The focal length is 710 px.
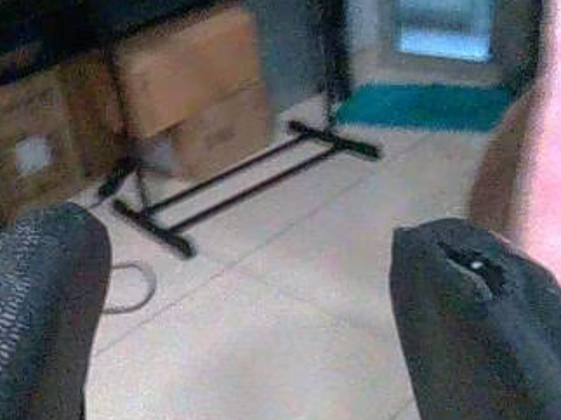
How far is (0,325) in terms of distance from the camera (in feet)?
0.212

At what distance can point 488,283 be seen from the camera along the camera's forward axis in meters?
0.081

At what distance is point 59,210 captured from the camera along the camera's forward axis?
0.318ft

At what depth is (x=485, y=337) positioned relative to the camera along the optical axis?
0.078 m

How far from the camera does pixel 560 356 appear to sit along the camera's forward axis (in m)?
0.069
